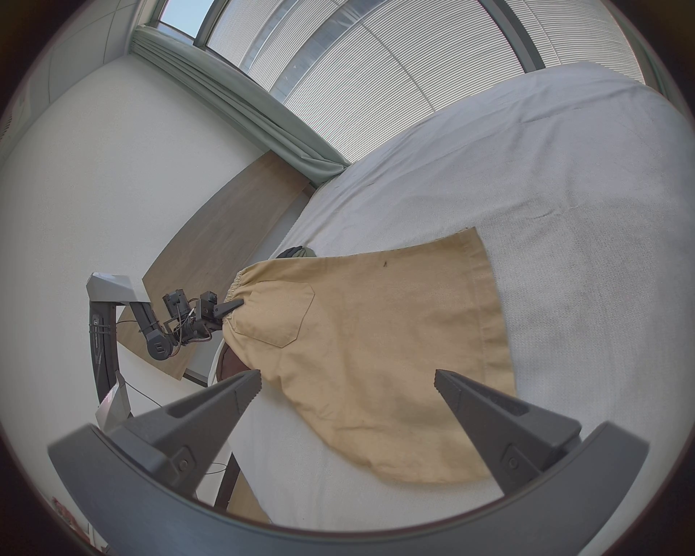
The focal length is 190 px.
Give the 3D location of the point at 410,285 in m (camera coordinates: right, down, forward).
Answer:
(0.080, 0.009, 0.228)

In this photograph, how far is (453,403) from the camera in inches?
2.77

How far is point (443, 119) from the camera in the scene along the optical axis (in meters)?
0.55

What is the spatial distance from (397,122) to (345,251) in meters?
1.06

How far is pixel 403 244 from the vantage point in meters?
0.29

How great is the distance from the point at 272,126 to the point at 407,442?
4.939 feet

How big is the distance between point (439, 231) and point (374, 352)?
0.627 feet

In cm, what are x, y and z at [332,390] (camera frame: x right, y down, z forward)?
(-1.7, 13.6, 20.8)

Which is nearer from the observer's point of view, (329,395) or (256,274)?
(329,395)

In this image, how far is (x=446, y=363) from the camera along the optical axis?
152 mm

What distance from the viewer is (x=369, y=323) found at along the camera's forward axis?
0.778ft

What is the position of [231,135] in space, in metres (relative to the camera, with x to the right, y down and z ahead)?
(-0.826, -1.024, 1.005)

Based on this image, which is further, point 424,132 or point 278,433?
point 424,132

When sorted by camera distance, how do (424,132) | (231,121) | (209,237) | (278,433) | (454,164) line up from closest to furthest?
(278,433)
(454,164)
(424,132)
(209,237)
(231,121)

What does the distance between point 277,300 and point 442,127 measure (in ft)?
2.49

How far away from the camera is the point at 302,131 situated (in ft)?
3.30

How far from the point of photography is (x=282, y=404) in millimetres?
269

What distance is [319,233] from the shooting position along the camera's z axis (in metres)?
0.64

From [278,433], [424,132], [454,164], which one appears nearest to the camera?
[278,433]

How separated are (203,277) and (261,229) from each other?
16.94 inches

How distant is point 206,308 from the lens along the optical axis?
12.34 inches

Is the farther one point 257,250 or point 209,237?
point 257,250

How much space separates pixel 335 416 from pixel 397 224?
12.54 inches
